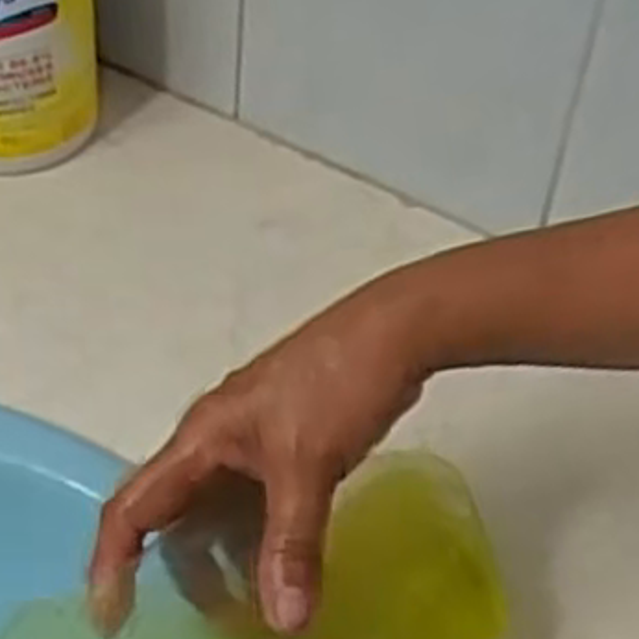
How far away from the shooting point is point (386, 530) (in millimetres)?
502

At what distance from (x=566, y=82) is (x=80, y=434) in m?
0.29

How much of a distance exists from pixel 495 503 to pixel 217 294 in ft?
0.60

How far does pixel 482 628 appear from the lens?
50.5cm

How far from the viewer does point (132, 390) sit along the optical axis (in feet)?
2.07

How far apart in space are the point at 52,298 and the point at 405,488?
24.7cm

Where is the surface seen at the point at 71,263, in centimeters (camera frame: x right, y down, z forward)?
(-13.5, -3.1, 68.6)

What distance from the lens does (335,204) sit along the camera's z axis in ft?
2.44

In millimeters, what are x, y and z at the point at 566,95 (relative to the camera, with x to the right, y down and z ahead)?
(120, -111, 646)

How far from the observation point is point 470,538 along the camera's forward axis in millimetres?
516

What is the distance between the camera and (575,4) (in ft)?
2.02

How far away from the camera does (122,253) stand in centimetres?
69.7

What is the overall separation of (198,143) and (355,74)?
12.6 cm

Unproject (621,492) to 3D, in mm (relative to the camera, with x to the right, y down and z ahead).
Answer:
(138, 79, 618)

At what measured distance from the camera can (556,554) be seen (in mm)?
587

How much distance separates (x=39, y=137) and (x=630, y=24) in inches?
12.98

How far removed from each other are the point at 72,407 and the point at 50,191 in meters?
0.16

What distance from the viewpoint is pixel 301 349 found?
1.445 feet
